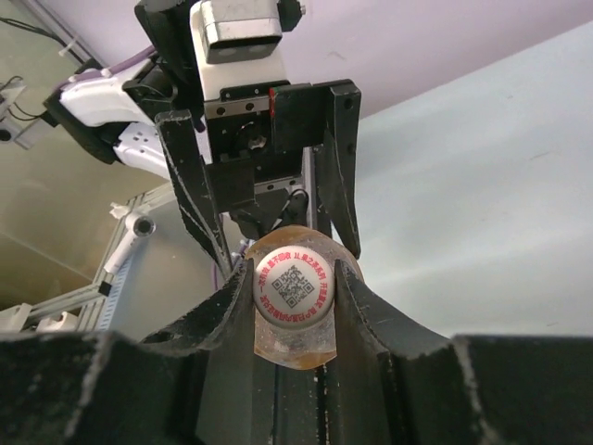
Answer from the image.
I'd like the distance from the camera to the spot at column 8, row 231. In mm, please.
The distance from the camera to the spot at column 8, row 231 is 1409 millimetres.

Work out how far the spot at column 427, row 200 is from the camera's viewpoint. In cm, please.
Along the camera's viewing axis, the spot at column 427, row 200 is 54.3 centimetres out.

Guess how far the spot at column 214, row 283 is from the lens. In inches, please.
Seen from the camera, the spot at column 214, row 283 lies at a depth of 25.9 inches.

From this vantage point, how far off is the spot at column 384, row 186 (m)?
From the viewpoint of this photo, the spot at column 384, row 186 is 0.602 metres away.

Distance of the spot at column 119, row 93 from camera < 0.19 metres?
no

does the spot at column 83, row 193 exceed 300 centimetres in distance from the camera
no

